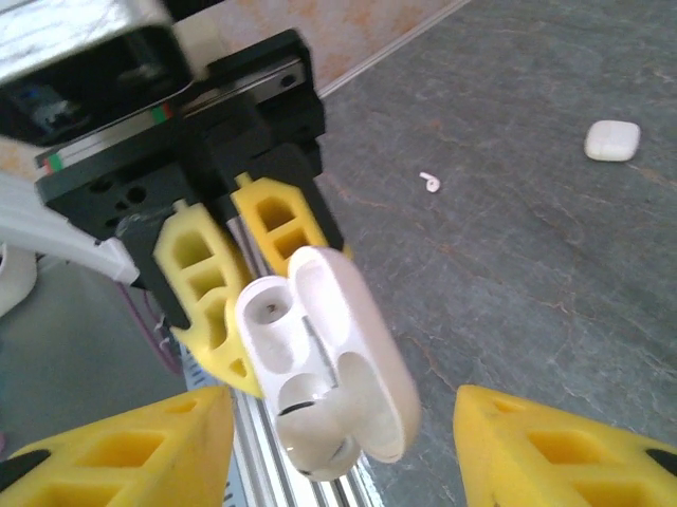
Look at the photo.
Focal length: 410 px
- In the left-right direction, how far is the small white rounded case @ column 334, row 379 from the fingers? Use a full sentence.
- The lateral move that lines the hand up with the small white rounded case @ column 334, row 379 is 0.1 inches left.
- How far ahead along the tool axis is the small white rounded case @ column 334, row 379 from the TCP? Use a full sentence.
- The approach-axis offset between the TCP and the small white rounded case @ column 334, row 379 is 0.8 inches.
